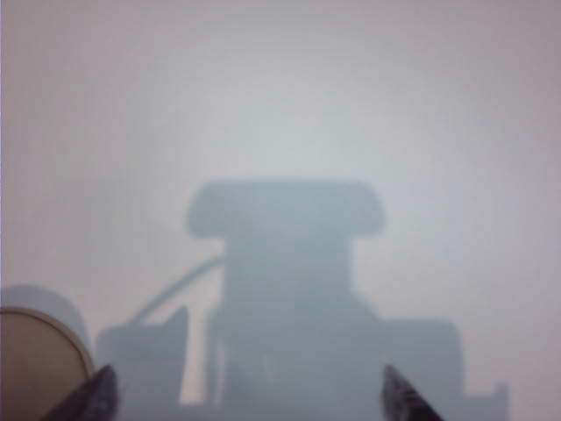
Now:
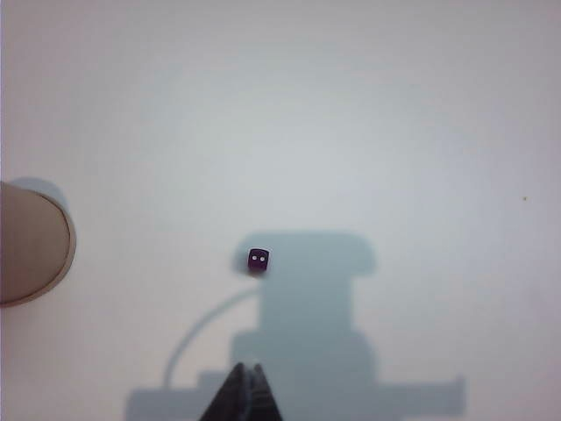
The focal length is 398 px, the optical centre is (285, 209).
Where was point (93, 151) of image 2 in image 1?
[131, 246]
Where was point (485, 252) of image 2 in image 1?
out of view
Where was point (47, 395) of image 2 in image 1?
out of view
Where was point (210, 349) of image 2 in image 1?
out of view
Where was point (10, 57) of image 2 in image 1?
[9, 79]
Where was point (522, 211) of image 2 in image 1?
out of view
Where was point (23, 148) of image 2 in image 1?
[22, 234]
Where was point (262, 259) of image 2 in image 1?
out of view
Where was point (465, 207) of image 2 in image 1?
out of view
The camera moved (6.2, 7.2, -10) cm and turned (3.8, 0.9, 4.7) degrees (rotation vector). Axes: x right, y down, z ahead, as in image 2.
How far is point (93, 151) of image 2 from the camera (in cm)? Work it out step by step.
Match in image 1: (131, 246)
Lens distortion: small
With the camera's turn undone = (131, 246) rotated by (-3.8, -0.9, -4.7) degrees = (127, 286)
Parallax in y = 286 - 151 = 135 px
Pixels from centre = 286 - 209 = 77 px
Depth = (focal length · move down - pixels from centre · move ahead) / parallax = (398 · 7.2 - 77 · (-10)) / 135 = (2865.6 - (-770)) / 135 = 3635.6 / 135 = 26.9 cm
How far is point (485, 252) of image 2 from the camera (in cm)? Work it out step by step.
Match in image 1: out of view, so can't triangulate
Estimated depth ≈ 26.5 cm
